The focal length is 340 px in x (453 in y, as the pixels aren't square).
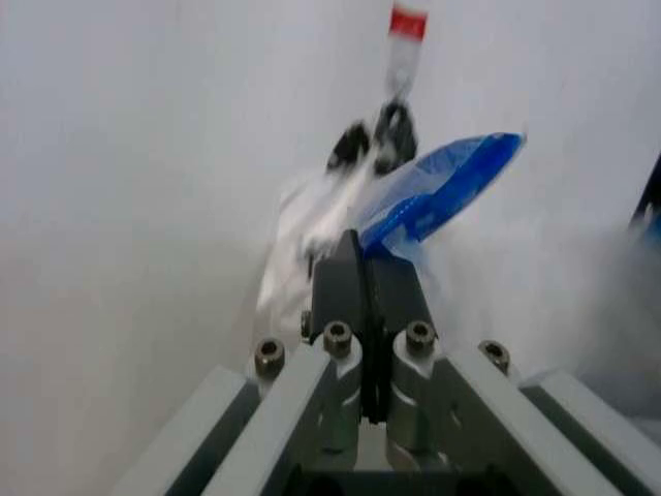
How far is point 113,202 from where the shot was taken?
43.1 centimetres

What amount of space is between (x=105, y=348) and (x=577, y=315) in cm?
84.8

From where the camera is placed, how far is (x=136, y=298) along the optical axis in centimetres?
47.6

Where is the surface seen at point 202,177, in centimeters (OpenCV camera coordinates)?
(-16.7, -7.4, 44.5)

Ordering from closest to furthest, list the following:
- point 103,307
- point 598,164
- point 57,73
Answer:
1. point 57,73
2. point 103,307
3. point 598,164

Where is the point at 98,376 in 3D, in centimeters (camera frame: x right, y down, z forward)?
(-34.6, 14.1, 50.2)

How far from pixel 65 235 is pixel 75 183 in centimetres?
5.6

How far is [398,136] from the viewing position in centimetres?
44.5

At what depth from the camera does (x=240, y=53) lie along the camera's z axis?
409 mm

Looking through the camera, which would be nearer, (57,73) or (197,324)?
(57,73)

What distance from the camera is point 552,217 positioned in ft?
1.91

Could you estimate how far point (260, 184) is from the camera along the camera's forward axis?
1.519 feet

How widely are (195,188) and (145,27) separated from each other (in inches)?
5.86

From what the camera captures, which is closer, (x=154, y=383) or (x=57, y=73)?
(x=57, y=73)

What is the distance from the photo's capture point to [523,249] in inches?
23.26

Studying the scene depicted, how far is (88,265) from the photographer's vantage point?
1.472 ft

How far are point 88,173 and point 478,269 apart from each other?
1.946 feet

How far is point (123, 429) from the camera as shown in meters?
0.54

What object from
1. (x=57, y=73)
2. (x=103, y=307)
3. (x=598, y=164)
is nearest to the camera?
(x=57, y=73)

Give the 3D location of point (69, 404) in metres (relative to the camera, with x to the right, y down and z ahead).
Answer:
(-0.394, 0.174, 0.507)

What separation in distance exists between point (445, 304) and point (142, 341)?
0.46 metres

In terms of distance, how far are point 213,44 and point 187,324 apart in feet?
0.98

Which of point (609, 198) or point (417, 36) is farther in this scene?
point (609, 198)
